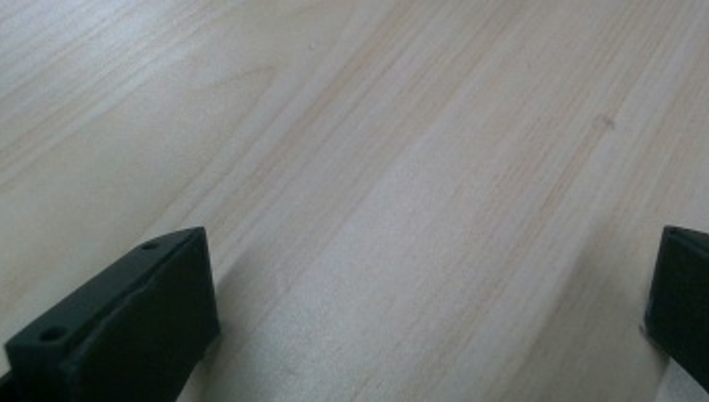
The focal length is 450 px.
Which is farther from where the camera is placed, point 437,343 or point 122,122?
point 122,122

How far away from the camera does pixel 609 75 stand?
0.126 metres

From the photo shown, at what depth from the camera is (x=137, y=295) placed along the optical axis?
6.3cm

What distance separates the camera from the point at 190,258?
77 mm

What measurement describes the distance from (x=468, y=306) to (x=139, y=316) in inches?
2.54

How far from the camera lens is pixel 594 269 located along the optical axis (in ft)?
0.324

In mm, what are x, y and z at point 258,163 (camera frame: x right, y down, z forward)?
(-24, -9, 118)

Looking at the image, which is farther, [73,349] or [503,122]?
[503,122]

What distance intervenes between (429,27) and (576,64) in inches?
1.78

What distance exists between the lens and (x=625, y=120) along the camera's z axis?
11.8cm

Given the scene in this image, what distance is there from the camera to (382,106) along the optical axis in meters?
0.125

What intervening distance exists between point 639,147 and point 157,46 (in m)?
0.141

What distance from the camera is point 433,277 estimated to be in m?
0.100

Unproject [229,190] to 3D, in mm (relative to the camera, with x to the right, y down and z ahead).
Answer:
(-31, -2, 114)

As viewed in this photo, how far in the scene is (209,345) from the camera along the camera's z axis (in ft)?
0.297

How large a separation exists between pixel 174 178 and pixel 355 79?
0.056 meters

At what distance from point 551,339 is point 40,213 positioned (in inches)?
4.85

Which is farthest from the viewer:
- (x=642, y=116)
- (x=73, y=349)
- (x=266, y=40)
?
(x=266, y=40)

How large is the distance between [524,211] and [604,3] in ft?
0.280

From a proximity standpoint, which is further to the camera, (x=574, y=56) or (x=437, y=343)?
(x=574, y=56)

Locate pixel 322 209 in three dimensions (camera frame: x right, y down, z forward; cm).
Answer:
(-0.8, 0.2, 11.0)

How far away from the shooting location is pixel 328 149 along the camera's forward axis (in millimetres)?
119

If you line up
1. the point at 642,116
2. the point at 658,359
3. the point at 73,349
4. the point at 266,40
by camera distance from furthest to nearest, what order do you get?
the point at 266,40, the point at 642,116, the point at 658,359, the point at 73,349
